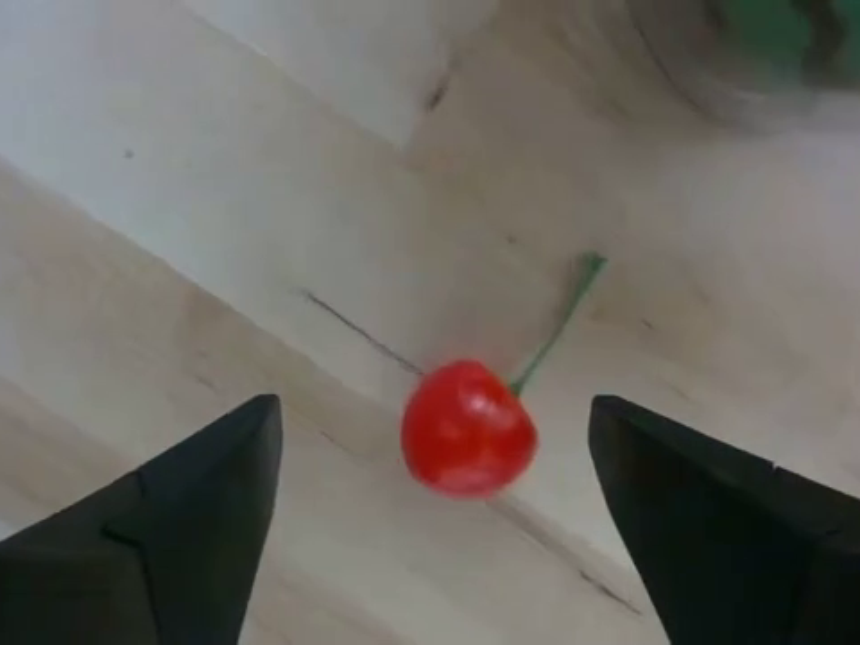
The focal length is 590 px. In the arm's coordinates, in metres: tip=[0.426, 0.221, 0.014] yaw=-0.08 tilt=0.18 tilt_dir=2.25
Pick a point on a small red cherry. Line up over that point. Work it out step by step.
Small red cherry: at (466, 427)
Going straight down, the gripper lands at: (455, 421)
Gap right in the picture ≈ 0.002 m
Gap up in the picture ≈ -0.001 m
Picture right, in the arm's axes = (cos(yaw), sin(yaw)) = (cos(-0.08), sin(-0.08)) = (0.997, -0.080)
Picture up, in the arm's axes = (-sin(yaw), cos(yaw)) = (0.080, 0.997)
Move = gap right × picture right + gap up × picture up = 0.002 × (0.997, -0.080) + (-0.001) × (0.080, 0.997) = (0.002, -0.001) m
Target = tip + move = (0.426, 0.221) + (0.002, -0.001) = (0.428, 0.220) m
Length of the move = √(0.002² + (-0.001)²) = 0.002 m
Lined up before moving (within 0.02 m)? 0.002 < 0.02, so yes
